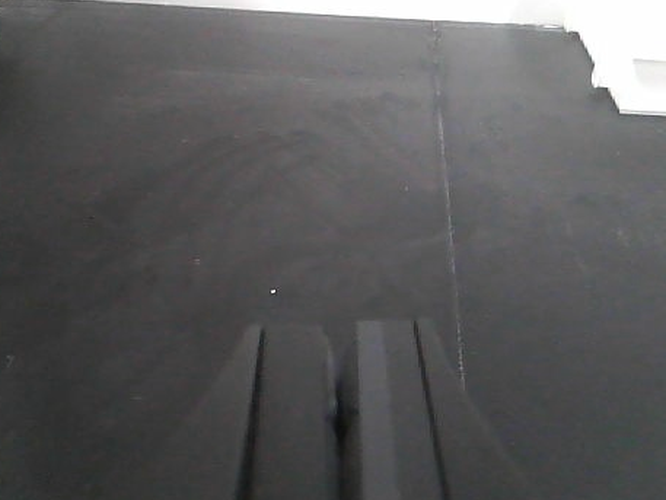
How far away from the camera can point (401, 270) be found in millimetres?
385

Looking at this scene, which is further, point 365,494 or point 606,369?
point 606,369

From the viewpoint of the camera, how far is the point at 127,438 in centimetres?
29.3

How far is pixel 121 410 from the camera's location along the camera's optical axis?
304mm

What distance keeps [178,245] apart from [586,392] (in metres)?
0.22

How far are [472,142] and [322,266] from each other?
0.590 ft

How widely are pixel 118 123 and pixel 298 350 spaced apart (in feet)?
1.49

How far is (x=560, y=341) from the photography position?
0.34 metres

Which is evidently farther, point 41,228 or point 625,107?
point 625,107

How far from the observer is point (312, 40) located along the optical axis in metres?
0.66

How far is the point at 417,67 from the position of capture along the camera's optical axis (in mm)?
614

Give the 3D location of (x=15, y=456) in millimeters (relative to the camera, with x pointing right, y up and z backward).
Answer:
(-123, -80, -285)

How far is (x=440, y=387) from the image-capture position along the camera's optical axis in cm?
9.5

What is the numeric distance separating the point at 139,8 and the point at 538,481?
619 millimetres

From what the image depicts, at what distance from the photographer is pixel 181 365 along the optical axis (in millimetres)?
325

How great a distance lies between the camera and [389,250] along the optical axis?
15.71 inches

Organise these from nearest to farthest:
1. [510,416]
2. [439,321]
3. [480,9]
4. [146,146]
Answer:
[510,416], [439,321], [146,146], [480,9]

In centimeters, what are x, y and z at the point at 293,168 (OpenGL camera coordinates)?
(-2.6, 5.4, -46.9)

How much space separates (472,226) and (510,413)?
0.455ft

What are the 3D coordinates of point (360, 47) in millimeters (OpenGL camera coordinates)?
(26, 188, -650)

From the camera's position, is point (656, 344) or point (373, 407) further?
point (656, 344)

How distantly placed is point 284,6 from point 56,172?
1.181 feet

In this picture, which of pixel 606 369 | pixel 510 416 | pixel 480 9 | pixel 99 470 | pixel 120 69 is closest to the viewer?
pixel 99 470
